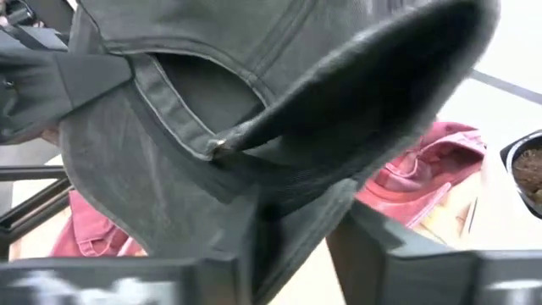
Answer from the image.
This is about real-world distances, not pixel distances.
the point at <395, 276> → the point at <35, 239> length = 68.7 cm.
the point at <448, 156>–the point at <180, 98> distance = 36.8 cm.
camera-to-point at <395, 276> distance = 5.7 cm.
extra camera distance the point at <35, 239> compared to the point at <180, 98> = 37.6 cm.
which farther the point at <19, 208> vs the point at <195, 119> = The point at <19, 208>.
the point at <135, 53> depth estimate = 14.7 cm.
